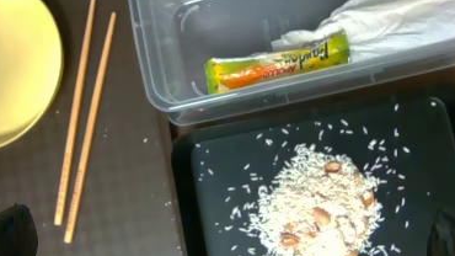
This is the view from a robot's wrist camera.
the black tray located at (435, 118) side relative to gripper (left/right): right
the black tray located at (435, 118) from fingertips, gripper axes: 192 millimeters to the right, 100 millimeters down, 256 millimeters forward
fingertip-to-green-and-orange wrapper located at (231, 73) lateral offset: 3 millimeters to the right
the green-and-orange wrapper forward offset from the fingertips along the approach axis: 275 millimeters
